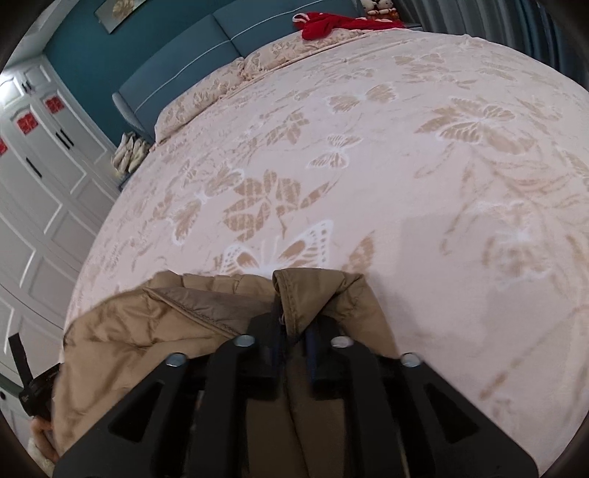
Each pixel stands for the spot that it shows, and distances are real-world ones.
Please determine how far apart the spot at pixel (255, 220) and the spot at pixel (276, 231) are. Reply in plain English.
About 3.4 cm apart.
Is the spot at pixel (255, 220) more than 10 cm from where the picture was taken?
Yes
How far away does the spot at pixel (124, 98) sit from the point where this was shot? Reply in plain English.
109.6 cm.
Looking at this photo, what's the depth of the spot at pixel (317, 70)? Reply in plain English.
54.1 cm or so.
